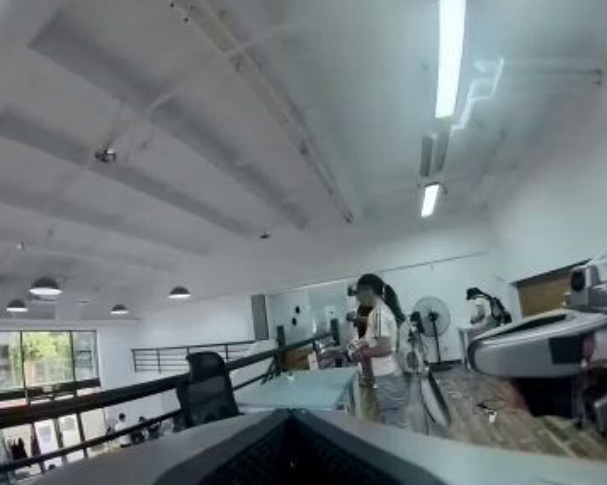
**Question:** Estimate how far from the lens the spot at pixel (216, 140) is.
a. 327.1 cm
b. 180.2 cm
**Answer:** a

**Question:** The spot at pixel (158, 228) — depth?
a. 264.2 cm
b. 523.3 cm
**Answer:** b

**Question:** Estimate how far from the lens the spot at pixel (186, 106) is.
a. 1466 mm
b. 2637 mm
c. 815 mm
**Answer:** b

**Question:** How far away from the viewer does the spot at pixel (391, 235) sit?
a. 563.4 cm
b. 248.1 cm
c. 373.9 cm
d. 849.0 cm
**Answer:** a

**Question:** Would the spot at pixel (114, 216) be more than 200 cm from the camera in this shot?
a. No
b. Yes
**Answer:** b

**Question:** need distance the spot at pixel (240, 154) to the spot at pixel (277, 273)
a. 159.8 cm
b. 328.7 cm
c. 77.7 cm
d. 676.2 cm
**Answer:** b

